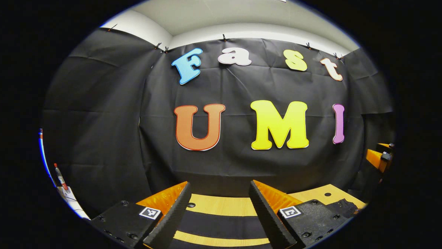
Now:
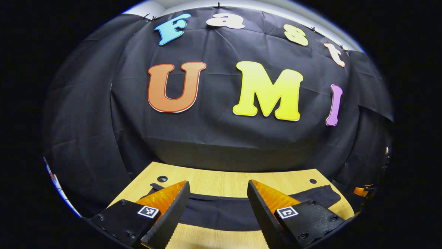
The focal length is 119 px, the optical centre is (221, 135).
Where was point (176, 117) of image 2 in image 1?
[202, 154]
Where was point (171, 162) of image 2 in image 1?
[199, 192]
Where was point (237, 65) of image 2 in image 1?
[251, 105]
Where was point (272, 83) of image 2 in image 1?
[282, 117]
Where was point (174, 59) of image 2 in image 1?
[196, 100]
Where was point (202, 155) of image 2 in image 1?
[227, 186]
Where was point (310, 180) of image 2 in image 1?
[325, 194]
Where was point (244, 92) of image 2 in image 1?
[259, 129]
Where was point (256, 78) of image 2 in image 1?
[268, 116]
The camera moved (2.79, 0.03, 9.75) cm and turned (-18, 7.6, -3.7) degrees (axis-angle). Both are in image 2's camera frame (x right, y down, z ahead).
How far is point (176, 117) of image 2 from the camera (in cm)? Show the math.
Same point in image 1: (202, 154)
Lens distortion: small
Corrected for the turn = (202, 154) rotated by (18, -7.6, 3.7) degrees = (185, 114)
Parallax in x = 185 - 176 = 9 px, too small to triangulate
Depth ~ 52.6 cm
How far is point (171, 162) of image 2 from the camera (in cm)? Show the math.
Same point in image 1: (199, 192)
Lens distortion: too large to triangulate
Depth ~ 61.5 cm
